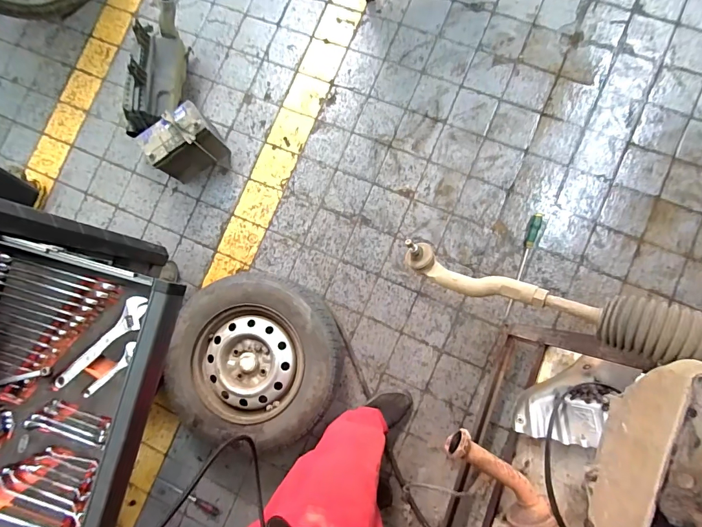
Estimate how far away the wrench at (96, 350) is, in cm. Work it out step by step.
Edge pixels: (143, 296), (59, 389)
Real size parallel to the image plane ~ 23.7 cm
Size in pixels = sqrt((143 - 59)**2 + (389 - 296)**2) = 125 px
Focal length ~ 380 px
Depth = focal length * real size / size in pixels = 380 * 23.7 / 125 = 72.0 cm
